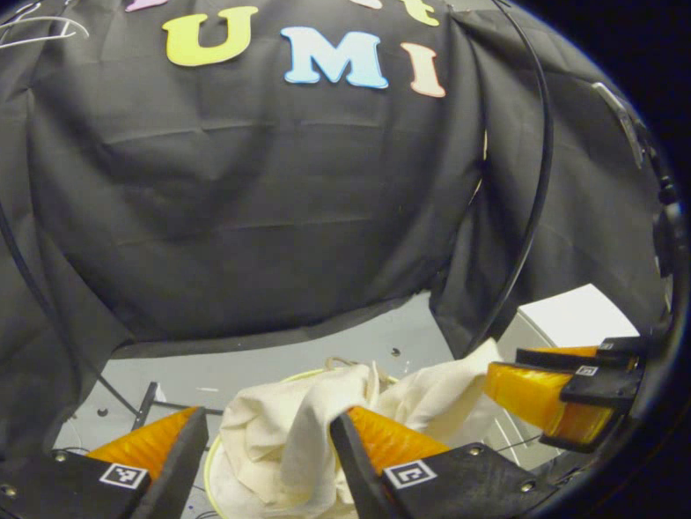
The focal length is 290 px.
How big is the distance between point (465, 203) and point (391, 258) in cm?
40.6

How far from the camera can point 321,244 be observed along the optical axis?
951 mm

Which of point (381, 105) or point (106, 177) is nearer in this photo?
point (106, 177)

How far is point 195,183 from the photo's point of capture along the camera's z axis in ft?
2.27

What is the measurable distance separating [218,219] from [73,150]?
54.2 centimetres

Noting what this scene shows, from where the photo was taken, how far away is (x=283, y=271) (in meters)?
0.96

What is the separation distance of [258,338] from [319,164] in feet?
2.66

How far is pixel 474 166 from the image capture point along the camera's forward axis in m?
0.98

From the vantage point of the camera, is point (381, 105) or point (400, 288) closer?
point (381, 105)

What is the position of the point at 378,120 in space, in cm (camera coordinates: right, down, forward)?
(13.2, -48.6, 78.5)

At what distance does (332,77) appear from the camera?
26.53 inches

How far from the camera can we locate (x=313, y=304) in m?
1.11

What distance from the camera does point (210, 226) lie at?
0.78 metres

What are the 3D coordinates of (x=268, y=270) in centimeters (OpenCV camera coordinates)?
(-26.5, 4.5, 93.9)

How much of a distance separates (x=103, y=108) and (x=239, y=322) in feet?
3.33

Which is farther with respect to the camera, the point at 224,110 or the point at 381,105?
the point at 381,105

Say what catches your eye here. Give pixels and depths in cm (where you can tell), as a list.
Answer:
- white wire hanger (10, 37)
- grey floor (267, 367): 100.6 cm
- cream clothes (274, 443)

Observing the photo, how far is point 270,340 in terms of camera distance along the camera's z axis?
1101 millimetres
